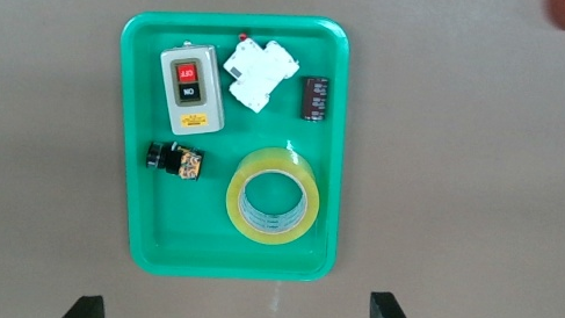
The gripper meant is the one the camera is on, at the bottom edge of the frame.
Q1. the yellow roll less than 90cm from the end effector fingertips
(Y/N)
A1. Y

